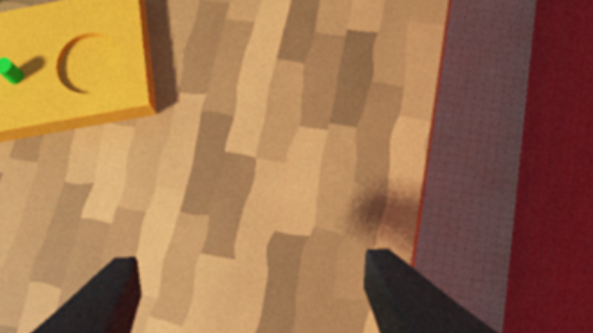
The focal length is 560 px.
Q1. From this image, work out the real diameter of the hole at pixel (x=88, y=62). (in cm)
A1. 3.3

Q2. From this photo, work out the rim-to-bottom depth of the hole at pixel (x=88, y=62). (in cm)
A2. 0.4

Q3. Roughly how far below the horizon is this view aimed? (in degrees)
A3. 73

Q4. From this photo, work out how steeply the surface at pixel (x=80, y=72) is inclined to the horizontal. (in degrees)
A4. 0

